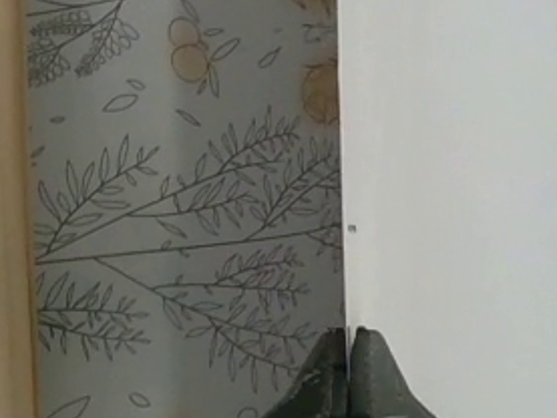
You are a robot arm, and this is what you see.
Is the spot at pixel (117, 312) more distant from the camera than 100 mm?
Yes
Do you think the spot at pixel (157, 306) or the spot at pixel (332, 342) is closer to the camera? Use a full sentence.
Between the spot at pixel (157, 306) and the spot at pixel (332, 342), the one closer to the camera is the spot at pixel (332, 342).
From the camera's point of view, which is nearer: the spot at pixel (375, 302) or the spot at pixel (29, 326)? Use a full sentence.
Between the spot at pixel (375, 302) and the spot at pixel (29, 326), the lens is nearest to the spot at pixel (29, 326).
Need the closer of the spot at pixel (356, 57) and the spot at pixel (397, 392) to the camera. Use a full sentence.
Between the spot at pixel (356, 57) and the spot at pixel (397, 392), the one that comes first in depth is the spot at pixel (397, 392).
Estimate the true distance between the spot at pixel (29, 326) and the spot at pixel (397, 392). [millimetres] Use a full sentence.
Taking depth into account, the spot at pixel (29, 326) and the spot at pixel (397, 392) are 99 mm apart.
